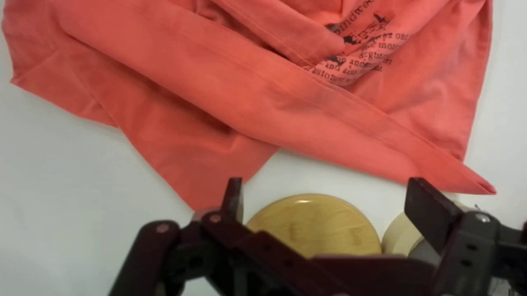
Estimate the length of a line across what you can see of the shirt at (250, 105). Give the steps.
Actual size ≈ 38.5 cm
Endpoints: (57, 105), (476, 105)
Apparent size = 476 - 57 = 419 px
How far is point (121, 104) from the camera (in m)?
0.263
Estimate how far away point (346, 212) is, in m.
0.313
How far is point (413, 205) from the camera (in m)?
0.150
